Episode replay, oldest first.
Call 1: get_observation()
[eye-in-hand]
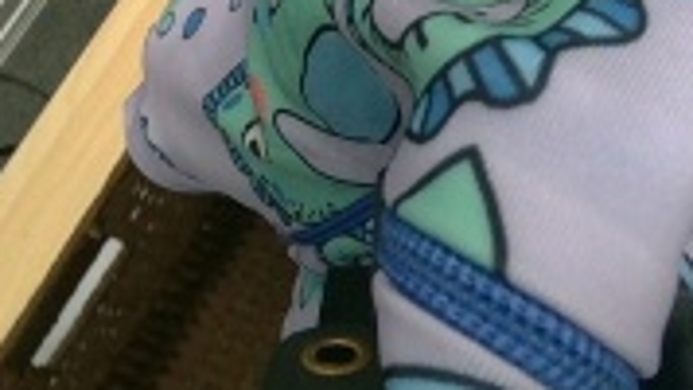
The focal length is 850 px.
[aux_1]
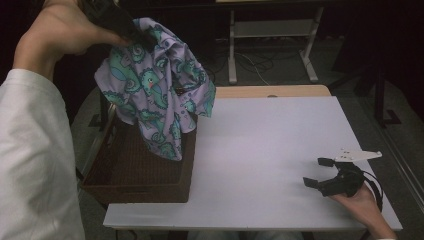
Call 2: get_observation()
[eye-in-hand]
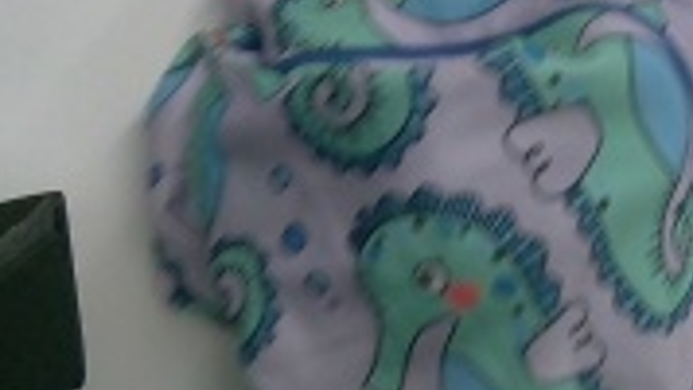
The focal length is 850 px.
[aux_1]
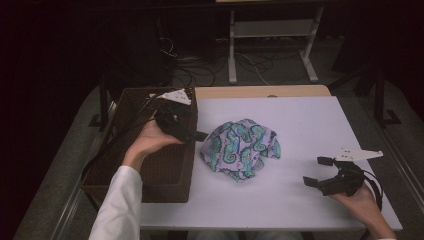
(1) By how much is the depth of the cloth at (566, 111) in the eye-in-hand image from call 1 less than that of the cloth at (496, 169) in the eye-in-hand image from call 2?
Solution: 139 millimeters
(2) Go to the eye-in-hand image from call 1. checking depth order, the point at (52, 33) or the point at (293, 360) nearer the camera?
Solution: the point at (293, 360)
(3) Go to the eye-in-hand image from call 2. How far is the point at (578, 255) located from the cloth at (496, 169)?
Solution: approximately 31 millimeters
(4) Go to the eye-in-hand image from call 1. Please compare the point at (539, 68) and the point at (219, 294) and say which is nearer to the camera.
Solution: the point at (539, 68)
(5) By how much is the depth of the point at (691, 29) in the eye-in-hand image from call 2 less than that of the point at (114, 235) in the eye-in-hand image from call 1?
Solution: 261 millimeters
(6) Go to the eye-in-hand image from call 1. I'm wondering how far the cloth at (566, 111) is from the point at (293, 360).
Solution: approximately 33 millimeters
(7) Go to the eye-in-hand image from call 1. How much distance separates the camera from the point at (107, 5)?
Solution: approximately 1400 millimeters
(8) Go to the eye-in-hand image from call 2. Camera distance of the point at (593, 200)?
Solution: approximately 209 millimeters
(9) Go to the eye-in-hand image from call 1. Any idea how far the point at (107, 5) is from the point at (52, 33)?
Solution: approximately 101 millimeters
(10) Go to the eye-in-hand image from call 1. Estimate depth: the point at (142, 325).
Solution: approximately 539 millimeters
